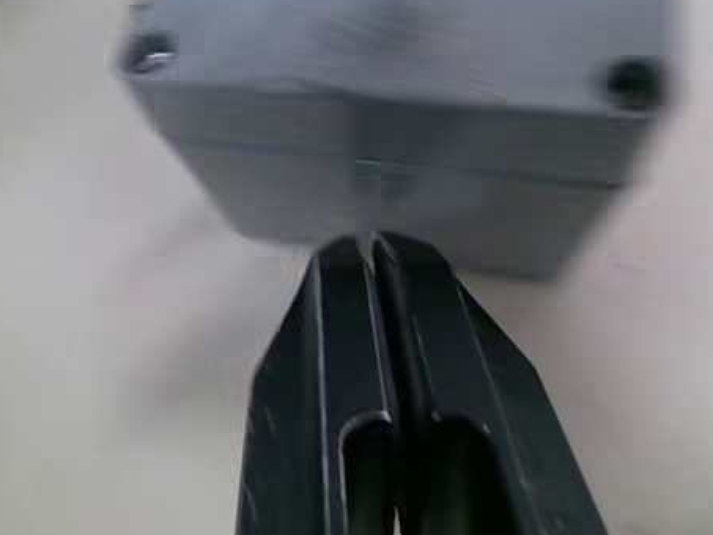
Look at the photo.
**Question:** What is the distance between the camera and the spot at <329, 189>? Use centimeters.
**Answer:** 9.7 cm

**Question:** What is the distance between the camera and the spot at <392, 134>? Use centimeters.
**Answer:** 7.9 cm

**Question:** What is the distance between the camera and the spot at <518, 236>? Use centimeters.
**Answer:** 9.8 cm

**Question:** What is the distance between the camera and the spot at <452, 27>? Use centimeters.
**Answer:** 7.5 cm

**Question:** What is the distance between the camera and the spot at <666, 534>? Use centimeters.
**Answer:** 10.8 cm

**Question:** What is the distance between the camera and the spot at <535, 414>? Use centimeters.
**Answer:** 6.8 cm

